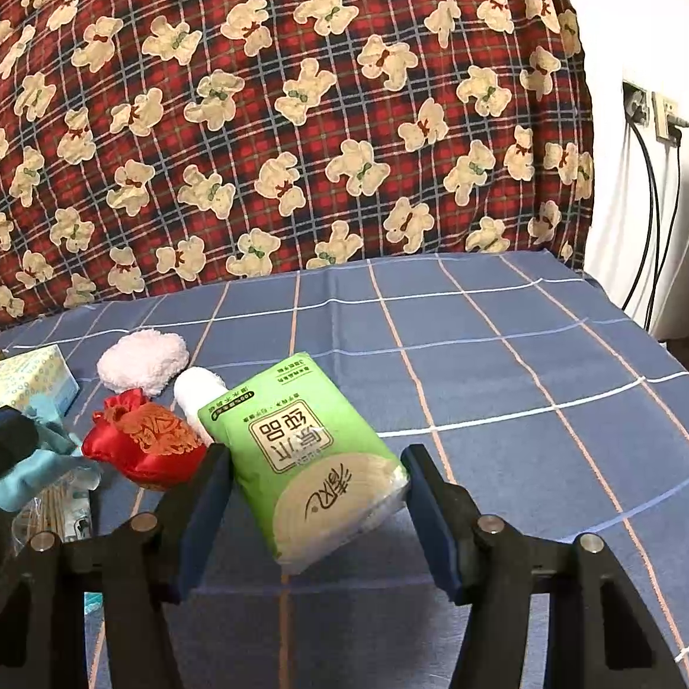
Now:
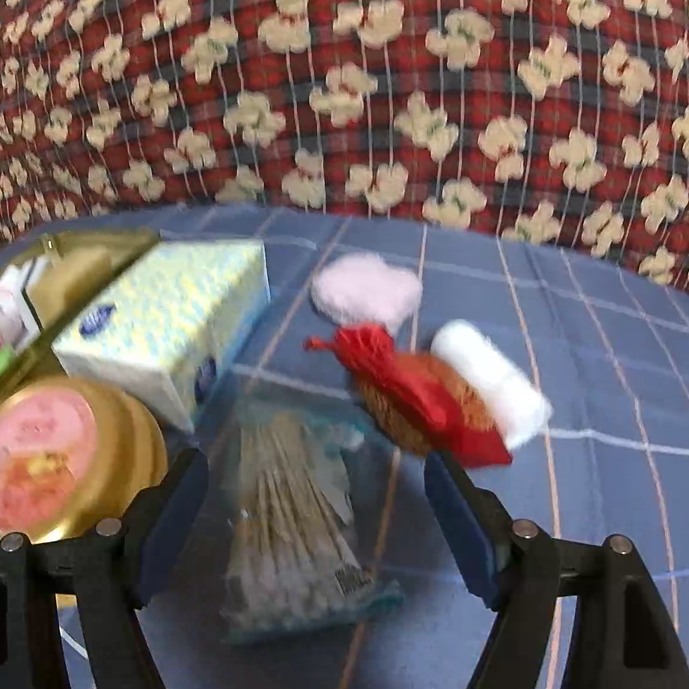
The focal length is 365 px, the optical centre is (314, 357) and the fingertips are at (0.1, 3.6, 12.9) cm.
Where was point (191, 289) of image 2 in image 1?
[1, 393]
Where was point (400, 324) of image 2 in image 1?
[164, 382]
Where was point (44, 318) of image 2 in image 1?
out of view
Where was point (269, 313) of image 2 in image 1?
[77, 398]
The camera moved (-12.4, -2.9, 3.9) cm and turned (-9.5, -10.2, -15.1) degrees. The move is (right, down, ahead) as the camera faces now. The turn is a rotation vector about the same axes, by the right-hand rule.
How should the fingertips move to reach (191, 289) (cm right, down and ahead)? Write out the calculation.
In image 1: (1, 393)
Lens distortion: too large to triangulate
Estimated depth ~ 19.6 cm
Right of the camera ~ -7.0 cm
Down from the camera ~ -3.8 cm
From the fingertips = (right, down, depth) - fingertips = (-7.0, -3.8, 19.6) - (0.1, 3.6, 12.9) = (-7.1, -7.4, 6.7) cm
If I closed now, would that point be between the fingertips? no
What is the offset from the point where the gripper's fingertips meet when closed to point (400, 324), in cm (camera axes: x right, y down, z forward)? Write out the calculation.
In image 1: (164, 382)
Lens distortion: too large to triangulate
Estimated depth ~ 24.3 cm
Right of the camera = (x - centre x) * depth / focal length = (400 - 314) * 24.3 / 365 = 5.7 cm
Down from the camera = (y - centre y) * depth / focal length = (324 - 357) * 24.3 / 365 = -2.2 cm
From the fingertips = (right, down, depth) - fingertips = (5.7, -2.2, 24.3) - (0.1, 3.6, 12.9) = (5.6, -5.8, 11.4) cm
If I closed now, would that point be between the fingertips? no
